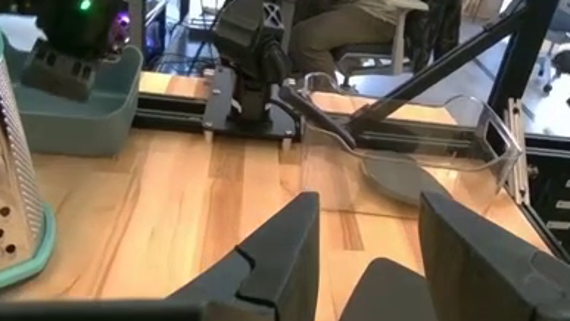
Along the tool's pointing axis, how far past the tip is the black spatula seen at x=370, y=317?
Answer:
22.3 cm.
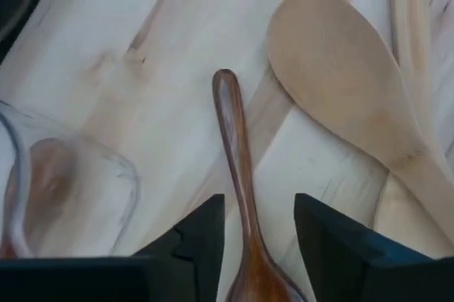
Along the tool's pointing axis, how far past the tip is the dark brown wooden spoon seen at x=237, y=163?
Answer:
7.2 cm.
